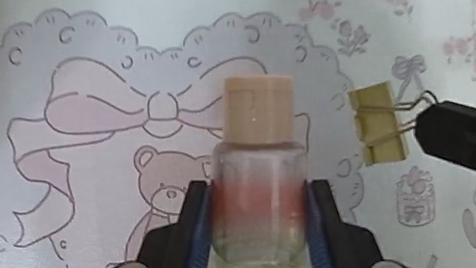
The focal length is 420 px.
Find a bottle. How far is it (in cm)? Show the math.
Location: (258, 178)
Edges: (212, 174), (306, 175)
Span in pixels = sqrt((306 - 212)^2 + (175 - 174)^2) = 94 px
Real span ≈ 2.8 cm
Distance from the camera = focal length * real span / span in pixels = 420 * 2.8 / 94 = 12.5 cm
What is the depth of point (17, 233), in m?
0.182
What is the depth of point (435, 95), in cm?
27.4
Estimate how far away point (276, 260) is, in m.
0.116
